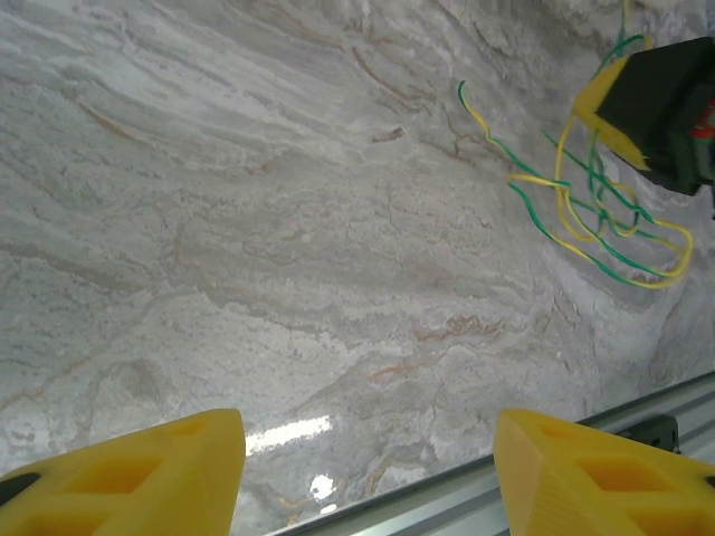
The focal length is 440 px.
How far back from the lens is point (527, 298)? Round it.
Approx. 31 centimeters.

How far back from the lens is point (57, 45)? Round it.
Approx. 16 centimeters.

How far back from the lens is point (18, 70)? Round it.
Approx. 16 centimeters.

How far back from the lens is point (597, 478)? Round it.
Approx. 7 centimeters.

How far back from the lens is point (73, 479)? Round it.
Approx. 6 centimeters.

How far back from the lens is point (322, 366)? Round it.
Approx. 22 centimeters.

